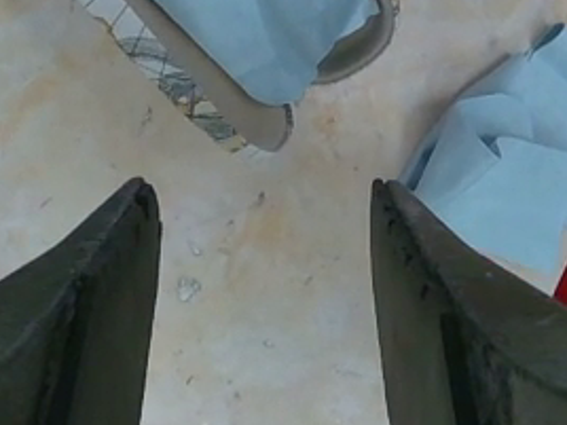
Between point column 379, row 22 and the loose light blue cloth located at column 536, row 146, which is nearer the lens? Point column 379, row 22
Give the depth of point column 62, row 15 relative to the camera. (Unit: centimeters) 29.6 centimeters
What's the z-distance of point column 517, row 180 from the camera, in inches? 13.1 inches
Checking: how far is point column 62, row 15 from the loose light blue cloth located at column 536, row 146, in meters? 0.194 meters
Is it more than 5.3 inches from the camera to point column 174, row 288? Yes
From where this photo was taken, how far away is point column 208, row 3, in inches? 11.8 inches
